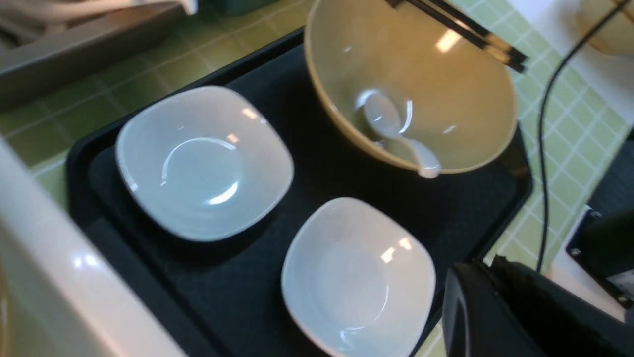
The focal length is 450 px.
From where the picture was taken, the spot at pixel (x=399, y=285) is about 388 mm away.
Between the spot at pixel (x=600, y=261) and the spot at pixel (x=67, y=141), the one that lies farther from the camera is the spot at pixel (x=600, y=261).
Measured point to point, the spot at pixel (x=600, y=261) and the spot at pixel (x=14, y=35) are 599 mm apart.
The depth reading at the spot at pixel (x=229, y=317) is 343 mm.
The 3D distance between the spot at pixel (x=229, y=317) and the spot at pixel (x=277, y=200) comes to 100 mm.
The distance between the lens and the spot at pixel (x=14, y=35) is 358 mm.
